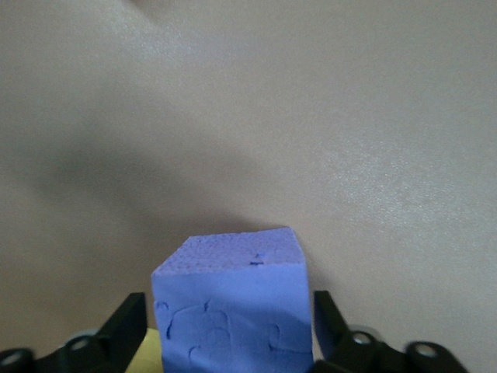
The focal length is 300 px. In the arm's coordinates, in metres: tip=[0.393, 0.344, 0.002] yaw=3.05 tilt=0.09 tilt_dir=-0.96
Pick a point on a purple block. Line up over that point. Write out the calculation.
Purple block: at (231, 308)
Spot straight below the gripper: (230, 297)
Error right in the picture ≈ 0.007 m
Error up in the picture ≈ 0.017 m, ignoring height (the point only appears below the landing spot because of the viewpoint)
Picture right, in the arm's axes = (cos(yaw), sin(yaw)) = (cos(3.05), sin(3.05)) = (-0.996, 0.091)
Picture up, in the arm's axes = (-sin(yaw), cos(yaw)) = (-0.091, -0.996)
Move = error right * picture right + error up * picture up = 0.007 * (-0.996, 0.091) + 0.017 * (-0.091, -0.996) = (-0.009, -0.016) m
New position = tip + move = (0.393, 0.344) + (-0.009, -0.016) = (0.384, 0.328) m
Distance to move = sqrt((-0.009)^2 + (-0.016)^2) = 0.018 m
Already lined up (within 0.02 m)? 0.018 < 0.02, so yes
